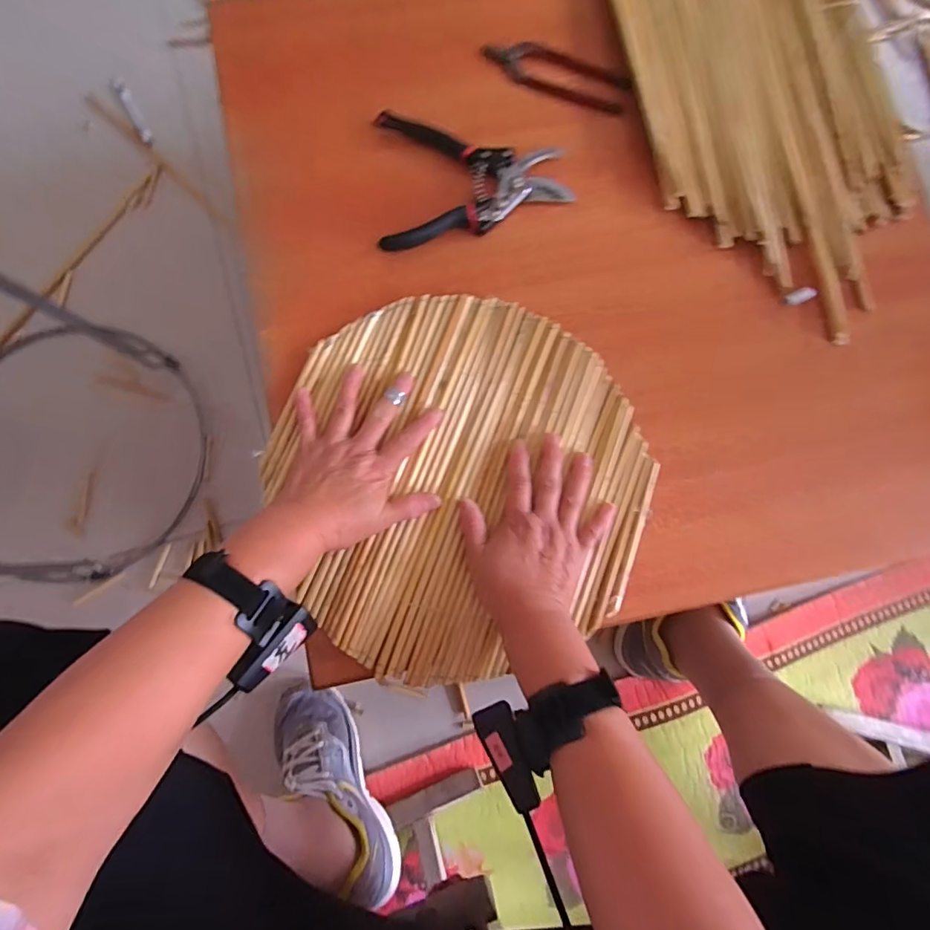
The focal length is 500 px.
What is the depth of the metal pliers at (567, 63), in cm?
51.4
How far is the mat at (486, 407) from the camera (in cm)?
45.3
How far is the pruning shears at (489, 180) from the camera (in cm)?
48.8
